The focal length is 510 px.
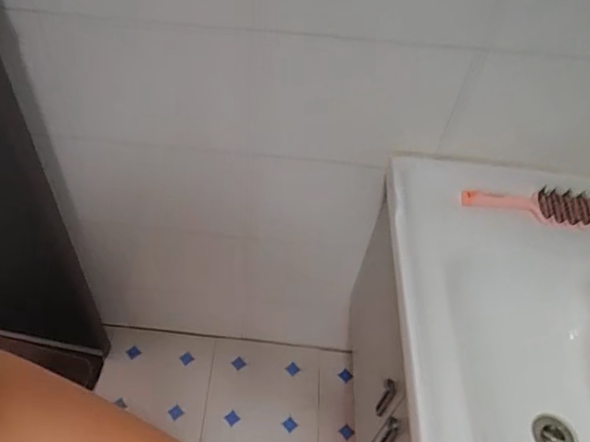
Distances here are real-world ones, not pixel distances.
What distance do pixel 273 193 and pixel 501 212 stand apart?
43.8 cm

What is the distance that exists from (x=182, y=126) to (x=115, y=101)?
0.14 metres

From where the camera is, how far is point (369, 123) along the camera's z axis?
3.061 ft

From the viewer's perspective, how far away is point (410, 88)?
0.85 meters

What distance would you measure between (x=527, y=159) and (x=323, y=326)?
2.331ft

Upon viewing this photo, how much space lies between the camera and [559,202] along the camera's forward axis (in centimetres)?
87.5

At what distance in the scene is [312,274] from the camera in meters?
1.24

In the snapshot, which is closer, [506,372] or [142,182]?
[506,372]

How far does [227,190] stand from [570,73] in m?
0.65

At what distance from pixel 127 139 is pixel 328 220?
45.3 cm

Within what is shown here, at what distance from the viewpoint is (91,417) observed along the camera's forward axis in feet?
1.04

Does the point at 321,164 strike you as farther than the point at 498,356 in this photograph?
Yes

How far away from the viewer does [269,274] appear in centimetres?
123.8

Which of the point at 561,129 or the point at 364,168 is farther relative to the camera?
the point at 364,168

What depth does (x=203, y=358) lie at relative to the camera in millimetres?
1463

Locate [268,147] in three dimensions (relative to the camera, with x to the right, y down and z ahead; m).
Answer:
(-0.054, -0.145, 0.999)

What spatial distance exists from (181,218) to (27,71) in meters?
0.44

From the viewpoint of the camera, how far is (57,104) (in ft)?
3.00

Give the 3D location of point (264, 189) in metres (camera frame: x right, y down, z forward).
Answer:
(-0.067, -0.067, 1.068)

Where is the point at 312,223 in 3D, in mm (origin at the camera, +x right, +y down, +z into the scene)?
(36, 6, 1126)

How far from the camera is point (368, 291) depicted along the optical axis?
4.116 ft

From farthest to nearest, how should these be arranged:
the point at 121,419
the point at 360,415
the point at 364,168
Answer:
the point at 360,415, the point at 364,168, the point at 121,419

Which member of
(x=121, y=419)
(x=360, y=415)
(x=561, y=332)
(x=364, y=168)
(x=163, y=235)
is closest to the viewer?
(x=121, y=419)
